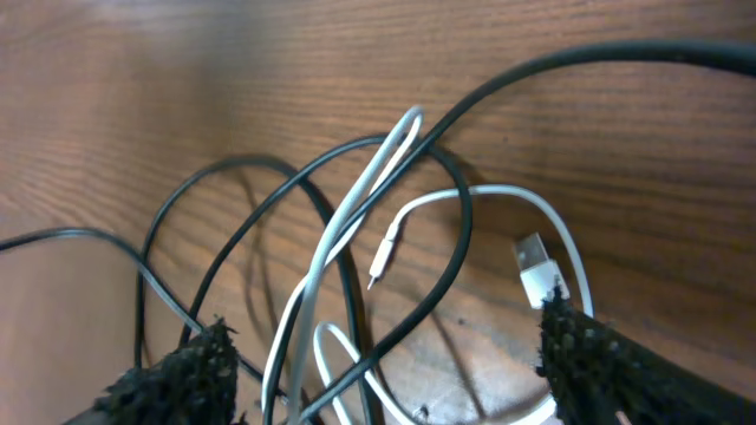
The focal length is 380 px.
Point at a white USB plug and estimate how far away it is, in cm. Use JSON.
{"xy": [541, 278], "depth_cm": 14.3}
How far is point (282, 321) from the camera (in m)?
0.20
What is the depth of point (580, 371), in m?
0.08
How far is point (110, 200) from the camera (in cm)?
32.0
